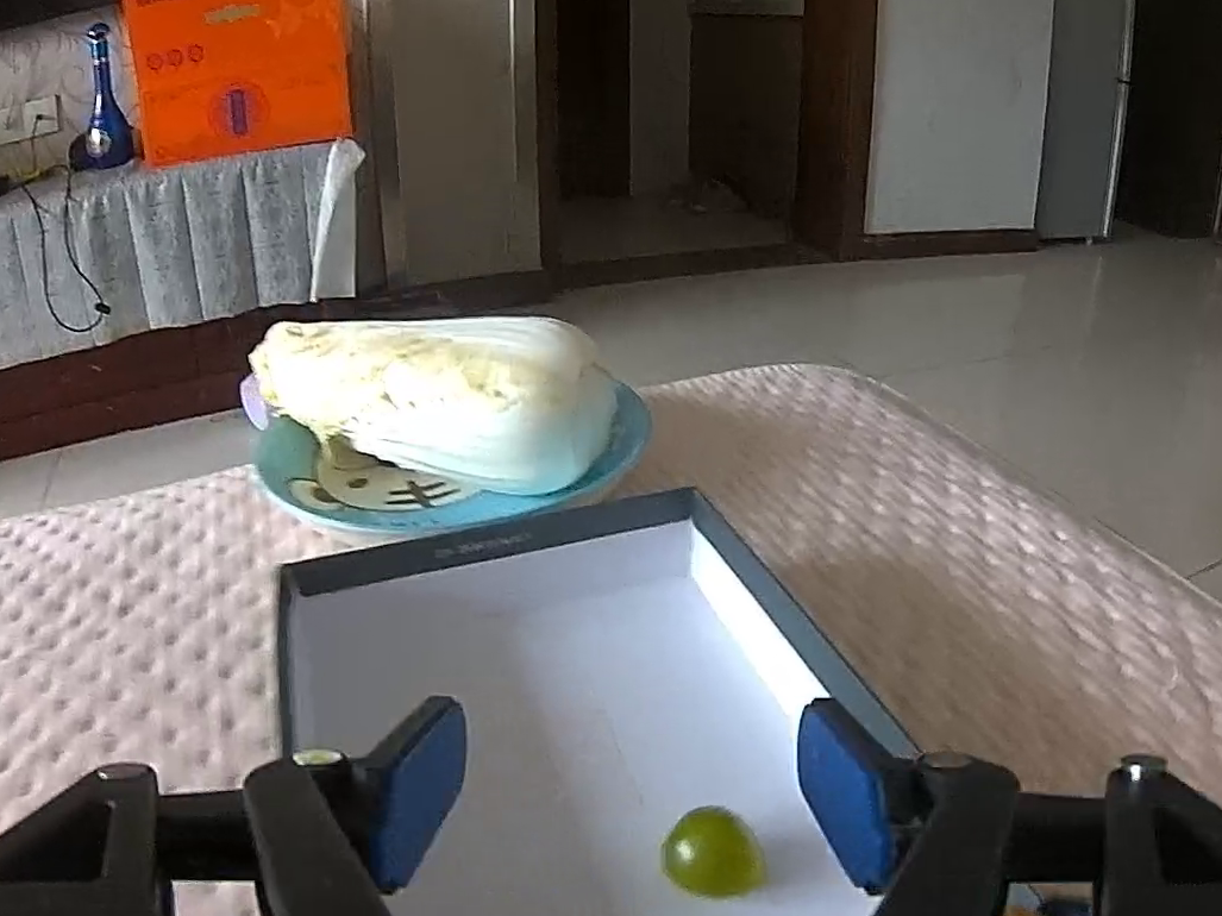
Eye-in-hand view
To stack the green grape at pixel (714, 853) on top of the napa cabbage, which way across the picture must the green grape at pixel (714, 853) be moved, left or right?
left

In image pixels, stepping by dx = x of the napa cabbage minus x of the green grape at pixel (714, 853) moves you which way, left or right?
left

Moving straight at a fixed speed, which of the napa cabbage or the green grape at pixel (714, 853) would take the camera fewer seconds to touch?
the green grape

